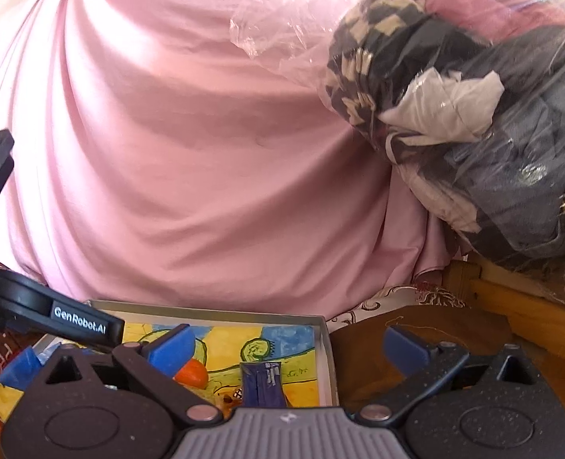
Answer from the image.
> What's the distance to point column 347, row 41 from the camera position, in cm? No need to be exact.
24cm
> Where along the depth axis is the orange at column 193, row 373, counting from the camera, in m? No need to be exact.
0.26m
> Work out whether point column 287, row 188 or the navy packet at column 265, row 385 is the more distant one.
point column 287, row 188
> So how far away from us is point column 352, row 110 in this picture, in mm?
299mm
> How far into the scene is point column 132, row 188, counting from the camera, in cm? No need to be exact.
41cm
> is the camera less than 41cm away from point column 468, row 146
yes
